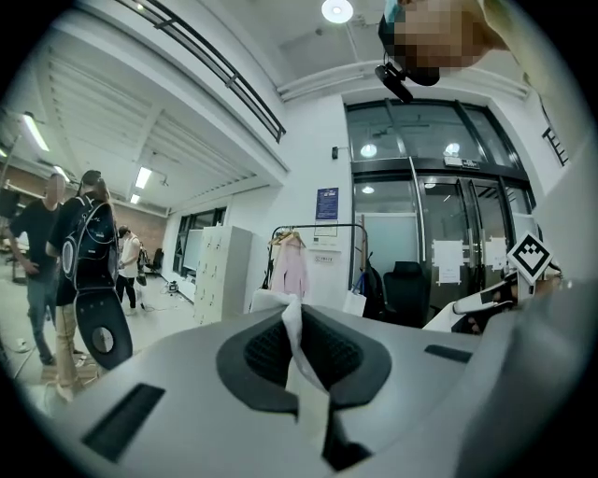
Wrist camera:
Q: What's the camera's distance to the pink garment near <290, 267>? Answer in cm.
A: 134.9 cm from the camera.
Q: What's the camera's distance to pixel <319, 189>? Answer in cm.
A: 193.7 cm from the camera.
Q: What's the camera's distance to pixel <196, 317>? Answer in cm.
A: 199.9 cm from the camera.
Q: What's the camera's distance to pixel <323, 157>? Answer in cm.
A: 201.0 cm from the camera.
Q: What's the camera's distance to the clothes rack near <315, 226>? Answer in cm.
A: 178.8 cm from the camera.
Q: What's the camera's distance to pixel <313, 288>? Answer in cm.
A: 172.2 cm from the camera.
